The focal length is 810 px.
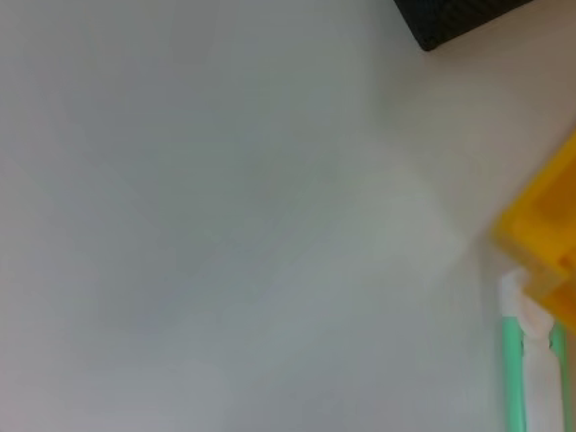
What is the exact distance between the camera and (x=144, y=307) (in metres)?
0.212

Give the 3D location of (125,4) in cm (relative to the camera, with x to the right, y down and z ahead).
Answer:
(-4.4, -5.8, 22.8)

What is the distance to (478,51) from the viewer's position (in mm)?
222

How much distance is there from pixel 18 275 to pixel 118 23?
0.073 meters

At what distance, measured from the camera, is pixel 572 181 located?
14.2 cm

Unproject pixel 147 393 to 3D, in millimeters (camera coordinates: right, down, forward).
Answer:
(-35, 45, 208)

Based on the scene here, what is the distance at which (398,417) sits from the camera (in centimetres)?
20.5

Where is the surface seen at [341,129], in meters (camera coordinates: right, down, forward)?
(0.015, -0.024, 0.219)

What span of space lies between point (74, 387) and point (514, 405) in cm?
11.0

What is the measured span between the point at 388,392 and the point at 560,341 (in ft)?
0.147

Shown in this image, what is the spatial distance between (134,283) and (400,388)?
73 millimetres

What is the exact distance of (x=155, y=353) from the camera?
0.210 meters

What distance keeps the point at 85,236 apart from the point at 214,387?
0.169 ft

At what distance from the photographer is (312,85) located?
0.222m

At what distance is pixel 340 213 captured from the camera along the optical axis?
215 millimetres

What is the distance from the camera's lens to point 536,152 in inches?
8.54

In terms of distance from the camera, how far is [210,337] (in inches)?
8.28

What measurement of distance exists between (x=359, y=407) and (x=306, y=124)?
7.6 centimetres
